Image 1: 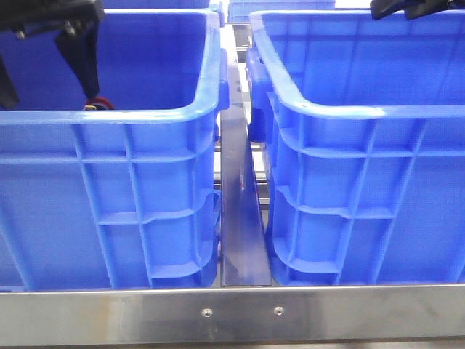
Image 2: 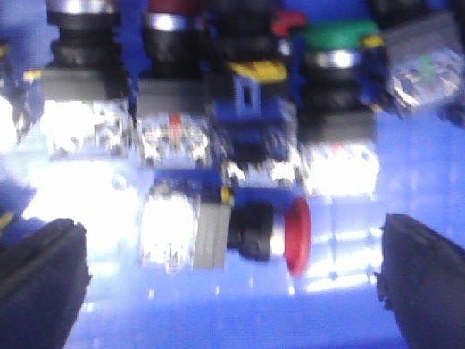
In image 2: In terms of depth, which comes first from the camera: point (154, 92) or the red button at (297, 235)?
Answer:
point (154, 92)
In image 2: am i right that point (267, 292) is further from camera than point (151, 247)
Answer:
yes
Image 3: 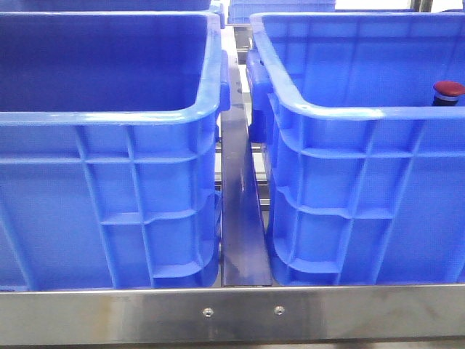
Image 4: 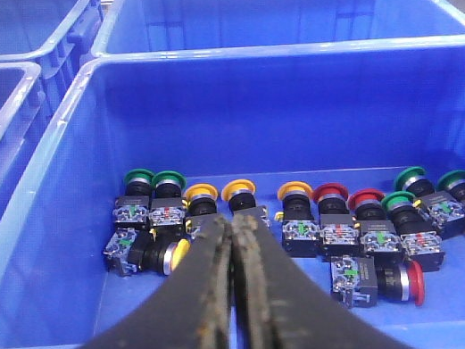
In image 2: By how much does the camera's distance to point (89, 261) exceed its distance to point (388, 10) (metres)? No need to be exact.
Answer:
Roughly 0.04 m farther from the camera.
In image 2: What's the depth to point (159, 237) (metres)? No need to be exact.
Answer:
About 0.19 m.
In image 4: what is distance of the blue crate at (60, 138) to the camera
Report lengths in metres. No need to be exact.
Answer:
It's roughly 0.33 m from the lens.
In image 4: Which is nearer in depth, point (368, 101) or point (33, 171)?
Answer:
Going with point (33, 171).
